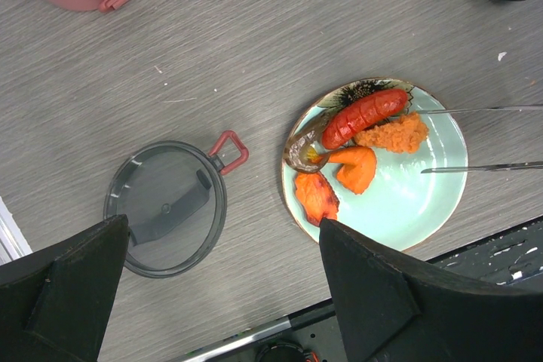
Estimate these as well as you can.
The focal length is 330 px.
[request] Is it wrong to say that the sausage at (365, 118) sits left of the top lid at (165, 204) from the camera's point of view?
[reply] yes
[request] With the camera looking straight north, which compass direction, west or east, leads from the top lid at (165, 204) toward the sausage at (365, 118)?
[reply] east
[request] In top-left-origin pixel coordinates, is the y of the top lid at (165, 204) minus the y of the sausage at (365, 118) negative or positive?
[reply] positive
